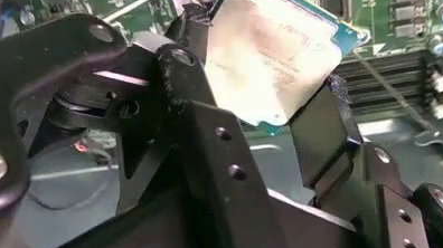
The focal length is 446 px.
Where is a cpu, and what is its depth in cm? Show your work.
Position in the image: (270, 54)
Opposite edges: (209, 22), (320, 86)
Size in pixels = √((320 - 209)² + (86 - 22)²) = 128 px
Actual size ≈ 4.2 cm
Distance from the camera = focal length · actual size / size in pixels = 446 · 4.2 / 128 = 14.6 cm
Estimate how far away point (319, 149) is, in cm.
13.4
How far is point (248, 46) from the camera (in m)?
0.139
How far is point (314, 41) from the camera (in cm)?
13.7
